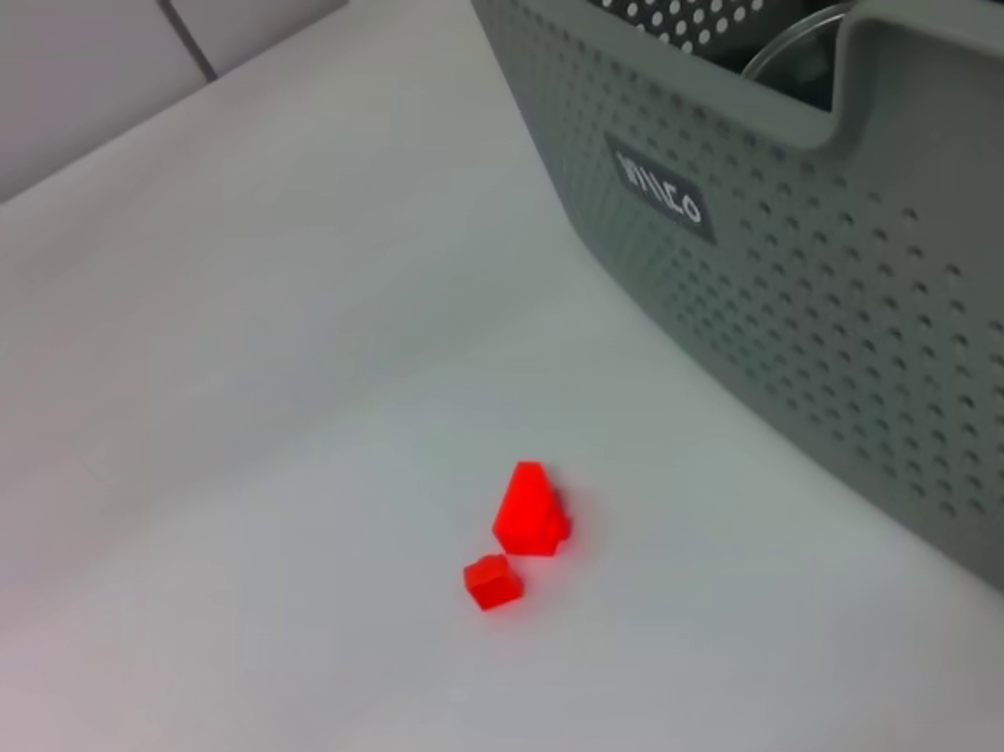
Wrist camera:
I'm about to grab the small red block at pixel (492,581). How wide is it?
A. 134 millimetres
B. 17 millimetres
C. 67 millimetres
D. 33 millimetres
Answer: B
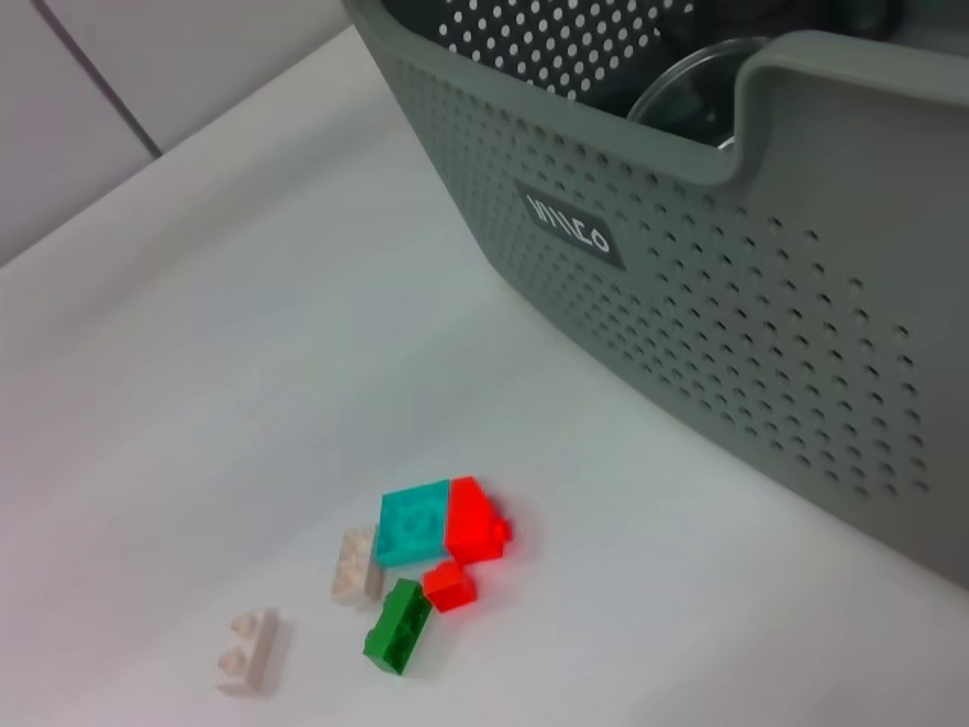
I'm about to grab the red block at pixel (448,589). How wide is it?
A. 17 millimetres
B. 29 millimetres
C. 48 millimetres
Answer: A
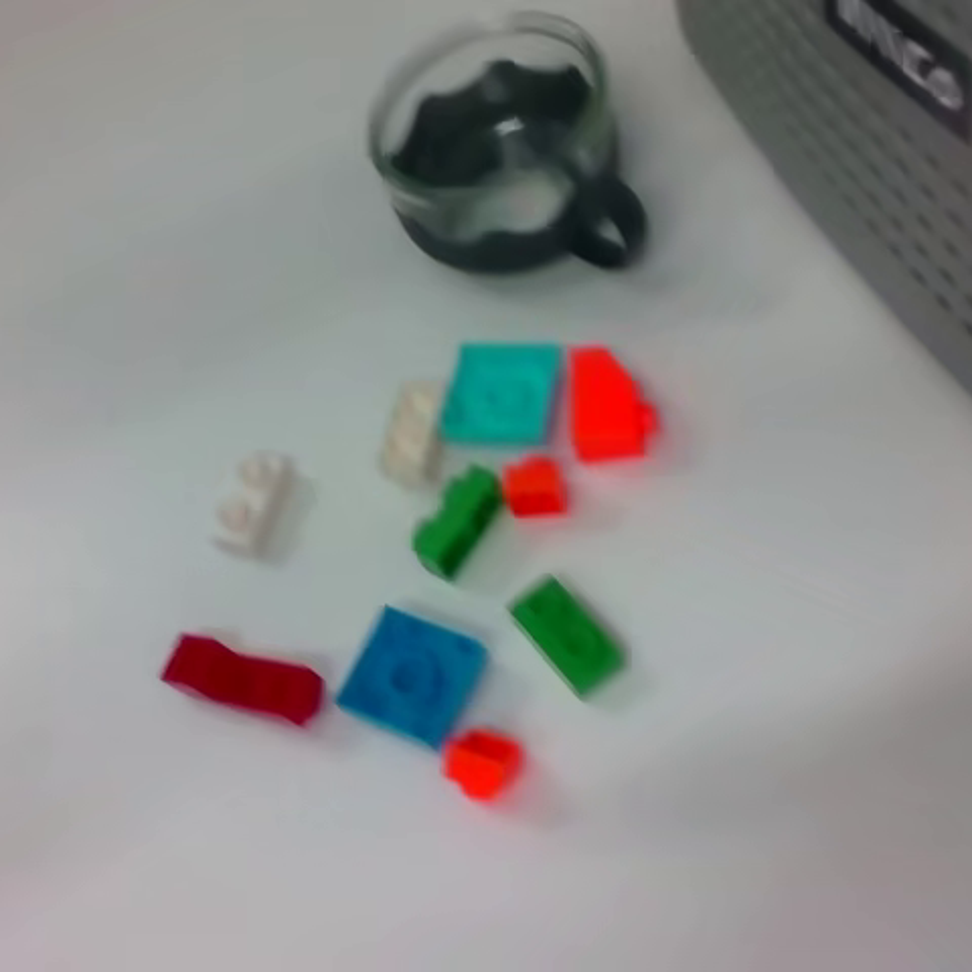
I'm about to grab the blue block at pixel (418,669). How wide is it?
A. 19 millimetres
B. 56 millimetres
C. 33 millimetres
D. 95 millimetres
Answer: C
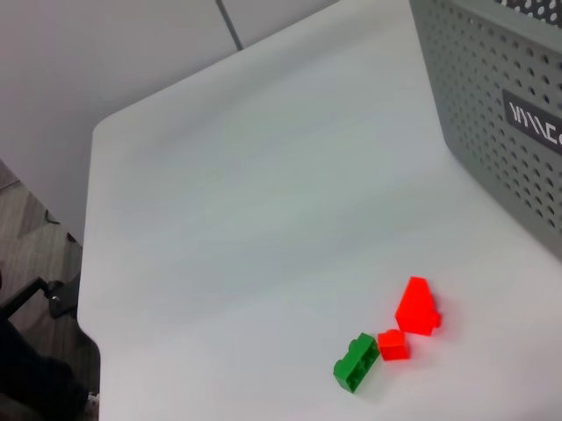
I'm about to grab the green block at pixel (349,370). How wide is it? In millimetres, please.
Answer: 16 millimetres.
